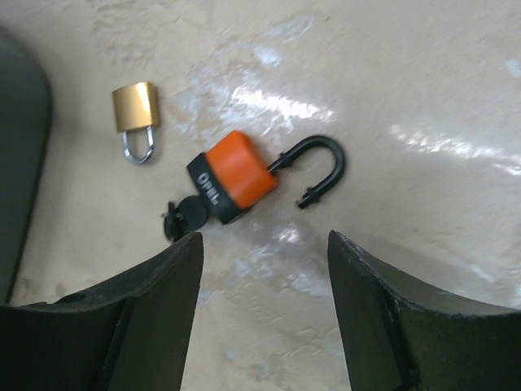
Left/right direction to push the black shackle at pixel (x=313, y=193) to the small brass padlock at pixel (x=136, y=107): left.
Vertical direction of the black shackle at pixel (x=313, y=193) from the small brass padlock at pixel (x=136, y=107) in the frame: down
